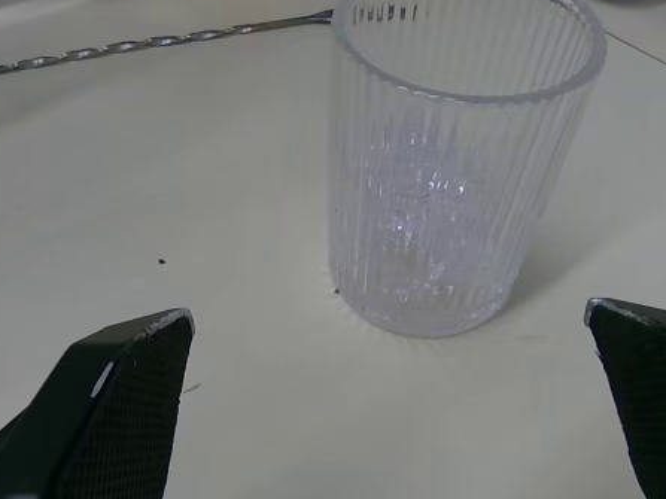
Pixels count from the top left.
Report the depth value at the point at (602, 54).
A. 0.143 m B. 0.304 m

A

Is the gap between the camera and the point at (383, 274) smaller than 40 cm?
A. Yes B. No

A

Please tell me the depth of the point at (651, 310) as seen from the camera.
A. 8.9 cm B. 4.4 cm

A

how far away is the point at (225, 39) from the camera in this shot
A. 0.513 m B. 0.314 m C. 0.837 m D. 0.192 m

B

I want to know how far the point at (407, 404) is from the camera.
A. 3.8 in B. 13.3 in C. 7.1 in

C

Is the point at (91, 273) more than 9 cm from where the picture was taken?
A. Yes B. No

A

